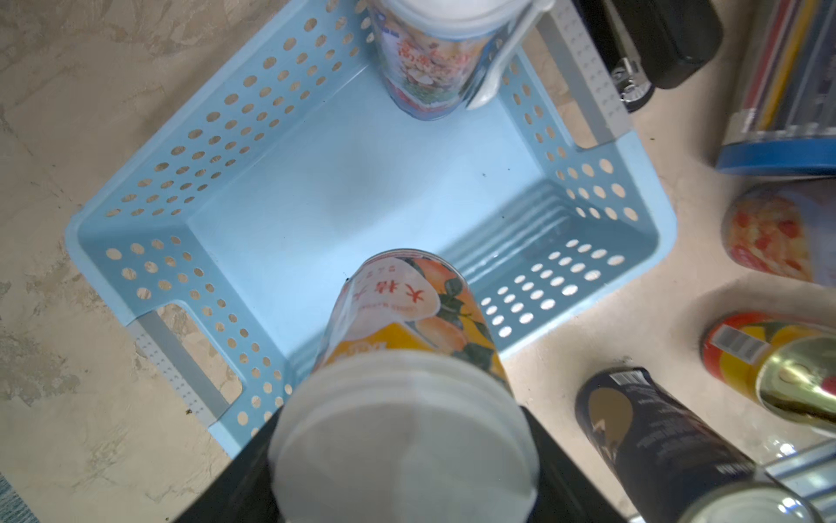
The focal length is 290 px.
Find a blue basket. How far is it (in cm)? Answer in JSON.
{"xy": [288, 177], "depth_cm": 23.7}
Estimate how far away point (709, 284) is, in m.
0.238
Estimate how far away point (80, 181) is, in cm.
24.9
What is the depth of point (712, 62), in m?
0.208
